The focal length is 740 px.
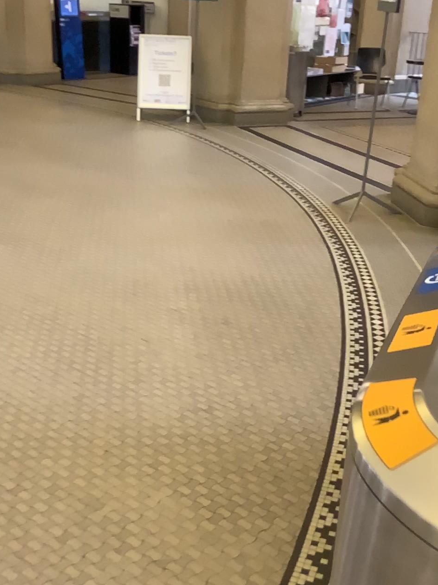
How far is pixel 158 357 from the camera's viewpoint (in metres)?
3.21

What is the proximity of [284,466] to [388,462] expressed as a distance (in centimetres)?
170

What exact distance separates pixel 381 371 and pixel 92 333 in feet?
8.05

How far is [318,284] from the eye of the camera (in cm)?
407

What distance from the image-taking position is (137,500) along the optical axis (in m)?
2.33

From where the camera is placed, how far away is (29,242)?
451 cm

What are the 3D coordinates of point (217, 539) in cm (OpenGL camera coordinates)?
(0, -72, -219)

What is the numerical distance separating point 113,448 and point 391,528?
6.05 feet

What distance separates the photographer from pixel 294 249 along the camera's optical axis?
457 centimetres

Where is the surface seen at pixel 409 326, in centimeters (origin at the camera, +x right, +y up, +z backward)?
(30, -5, -117)

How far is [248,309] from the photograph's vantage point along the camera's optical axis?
3733 mm

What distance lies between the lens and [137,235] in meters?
4.71

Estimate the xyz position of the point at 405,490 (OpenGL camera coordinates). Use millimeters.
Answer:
(207, -219, -832)

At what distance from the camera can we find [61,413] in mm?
2761

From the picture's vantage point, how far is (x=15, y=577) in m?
2.00
